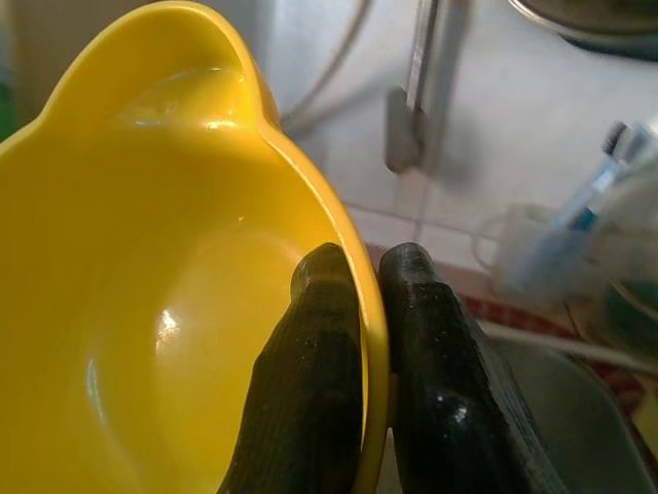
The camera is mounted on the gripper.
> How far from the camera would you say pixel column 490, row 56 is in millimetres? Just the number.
360
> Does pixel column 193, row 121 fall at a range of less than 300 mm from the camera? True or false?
true
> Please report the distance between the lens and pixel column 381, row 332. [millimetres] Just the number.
68
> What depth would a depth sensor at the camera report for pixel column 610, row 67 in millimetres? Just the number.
335
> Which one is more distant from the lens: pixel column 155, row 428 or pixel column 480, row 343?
pixel column 155, row 428
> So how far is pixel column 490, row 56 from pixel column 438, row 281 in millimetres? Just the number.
349
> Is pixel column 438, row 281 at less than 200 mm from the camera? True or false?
true
